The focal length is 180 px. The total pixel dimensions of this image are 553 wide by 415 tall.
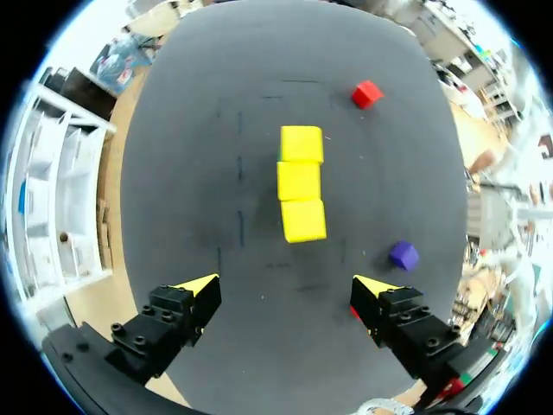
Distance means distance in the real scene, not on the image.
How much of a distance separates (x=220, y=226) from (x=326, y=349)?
0.847 ft

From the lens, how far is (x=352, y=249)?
0.23 m

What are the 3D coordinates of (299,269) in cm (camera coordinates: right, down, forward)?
(1.9, 7.5, 22.9)

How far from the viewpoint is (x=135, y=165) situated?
0.695 ft

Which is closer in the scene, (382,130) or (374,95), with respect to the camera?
(374,95)

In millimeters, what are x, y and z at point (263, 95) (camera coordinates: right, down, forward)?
(-32, -167, 224)

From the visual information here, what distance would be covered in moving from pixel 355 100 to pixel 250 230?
0.807 ft

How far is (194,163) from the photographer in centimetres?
21.9

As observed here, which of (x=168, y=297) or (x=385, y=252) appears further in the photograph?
(x=385, y=252)

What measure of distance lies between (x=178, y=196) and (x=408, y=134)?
0.37 m

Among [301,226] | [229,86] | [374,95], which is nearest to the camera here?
[301,226]

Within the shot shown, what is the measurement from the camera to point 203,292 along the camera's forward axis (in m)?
0.08

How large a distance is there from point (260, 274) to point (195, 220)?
111 mm

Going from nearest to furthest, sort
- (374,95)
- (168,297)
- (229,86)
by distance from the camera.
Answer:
(168,297), (374,95), (229,86)

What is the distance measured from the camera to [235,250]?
224 mm

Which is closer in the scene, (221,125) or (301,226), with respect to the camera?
(301,226)

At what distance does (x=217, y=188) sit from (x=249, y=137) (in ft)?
0.26

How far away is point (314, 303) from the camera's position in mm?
230

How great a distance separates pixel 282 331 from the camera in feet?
0.75

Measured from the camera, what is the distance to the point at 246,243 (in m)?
0.23

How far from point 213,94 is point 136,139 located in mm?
153

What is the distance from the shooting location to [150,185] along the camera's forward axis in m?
0.21

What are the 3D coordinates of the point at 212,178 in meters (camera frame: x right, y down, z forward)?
(-0.095, -0.043, 0.221)
